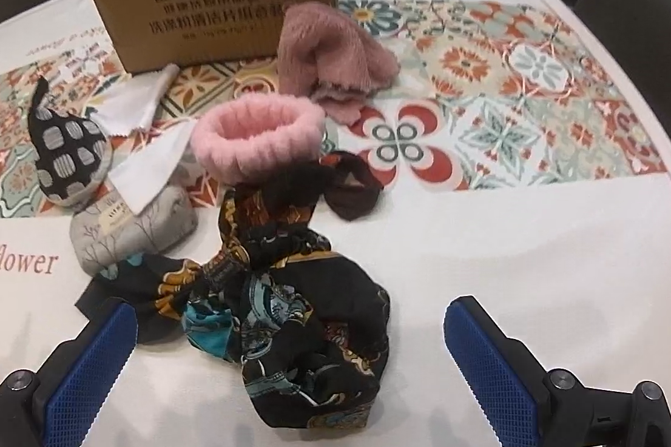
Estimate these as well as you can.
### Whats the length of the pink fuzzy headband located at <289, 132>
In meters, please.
Approximately 0.087m

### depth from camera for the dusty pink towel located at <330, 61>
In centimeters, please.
Approximately 29.7cm

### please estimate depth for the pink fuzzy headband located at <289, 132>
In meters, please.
Approximately 0.231m

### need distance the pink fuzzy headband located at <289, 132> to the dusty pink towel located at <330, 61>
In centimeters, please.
Approximately 10.2cm

